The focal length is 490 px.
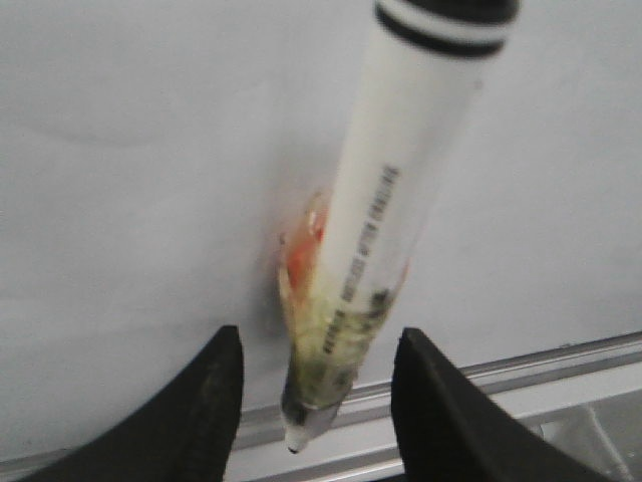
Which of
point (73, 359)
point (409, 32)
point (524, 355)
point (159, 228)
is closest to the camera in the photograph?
point (409, 32)

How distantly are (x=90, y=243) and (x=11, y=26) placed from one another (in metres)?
0.044

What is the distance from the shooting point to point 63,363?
12.5 cm

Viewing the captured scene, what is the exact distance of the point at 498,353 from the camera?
18.6cm

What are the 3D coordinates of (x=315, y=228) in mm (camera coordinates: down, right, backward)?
(2, -1, -104)

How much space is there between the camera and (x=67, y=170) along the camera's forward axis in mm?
85

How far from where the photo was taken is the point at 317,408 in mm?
113

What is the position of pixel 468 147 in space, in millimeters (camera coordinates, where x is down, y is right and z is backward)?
(-15, 31, -104)

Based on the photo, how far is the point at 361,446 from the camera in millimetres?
216

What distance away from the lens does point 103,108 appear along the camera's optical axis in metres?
0.079

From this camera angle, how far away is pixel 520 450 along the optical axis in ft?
0.230

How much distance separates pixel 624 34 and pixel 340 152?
0.056 meters

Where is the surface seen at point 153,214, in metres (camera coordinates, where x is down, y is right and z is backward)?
(-0.001, -0.033, -0.097)

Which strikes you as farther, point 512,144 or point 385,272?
point 512,144

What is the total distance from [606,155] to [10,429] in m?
0.175

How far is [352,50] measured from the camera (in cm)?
8.1

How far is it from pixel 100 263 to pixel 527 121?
0.304 feet

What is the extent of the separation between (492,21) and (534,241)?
3.51 inches

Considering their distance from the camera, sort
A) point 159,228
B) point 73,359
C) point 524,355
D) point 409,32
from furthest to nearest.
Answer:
1. point 524,355
2. point 73,359
3. point 159,228
4. point 409,32

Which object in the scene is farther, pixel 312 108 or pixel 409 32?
pixel 312 108

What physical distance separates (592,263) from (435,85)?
122 millimetres

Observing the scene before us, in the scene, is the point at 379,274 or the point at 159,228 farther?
the point at 159,228

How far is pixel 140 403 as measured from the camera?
14.9 centimetres
